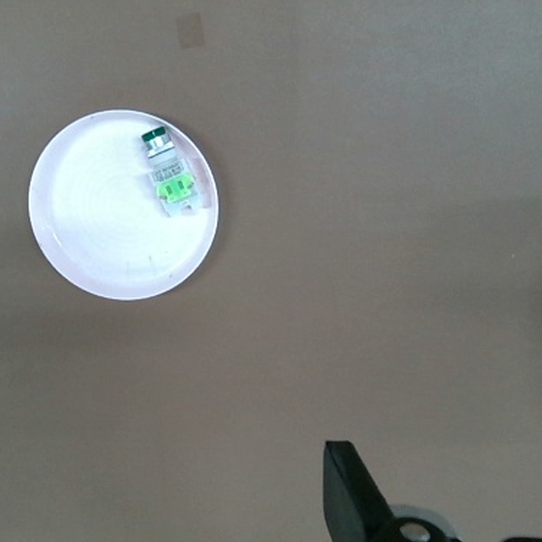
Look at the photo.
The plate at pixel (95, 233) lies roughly 415 mm from the fingertips.
